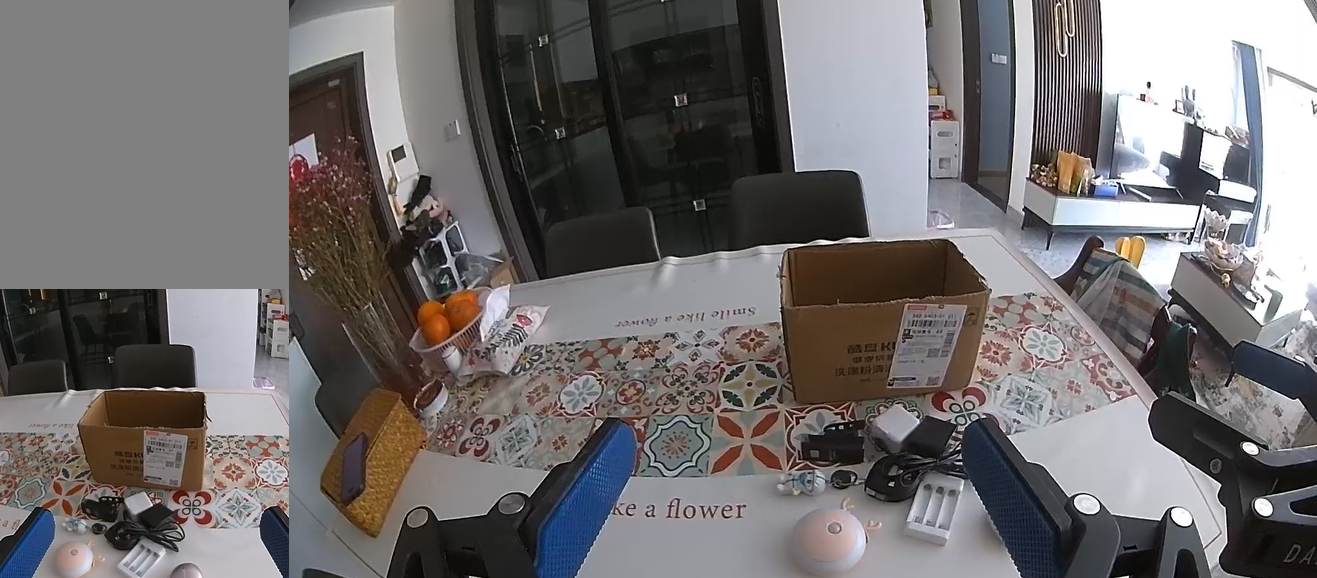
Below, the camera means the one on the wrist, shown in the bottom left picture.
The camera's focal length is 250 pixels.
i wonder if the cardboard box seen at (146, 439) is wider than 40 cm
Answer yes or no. No.
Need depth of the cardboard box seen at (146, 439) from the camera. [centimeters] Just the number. 43.2
